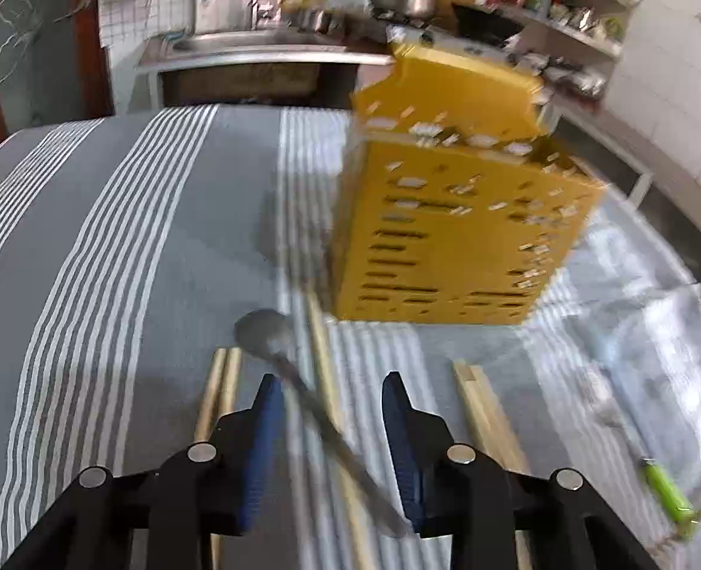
Q1. From where the camera sits, does the spot at (83, 113) lie nearer than the spot at (548, 470)? Write 1 for yes and 0 for no.
A1. 0

Q2. Let me know how far beyond the striped cloth located at (103, 285) the spot at (27, 191) sits along the viewing direction. [centimeters]
A2. 5.5

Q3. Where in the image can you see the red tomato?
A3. No red tomato in this image.

